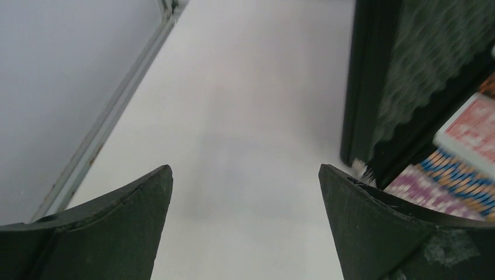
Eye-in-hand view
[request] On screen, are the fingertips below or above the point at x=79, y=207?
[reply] Above.
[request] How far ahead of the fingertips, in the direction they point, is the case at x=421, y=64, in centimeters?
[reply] 11.0 cm.
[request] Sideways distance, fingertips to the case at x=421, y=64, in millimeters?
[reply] 155 mm right.
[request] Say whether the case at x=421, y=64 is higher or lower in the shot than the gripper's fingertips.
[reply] Higher.
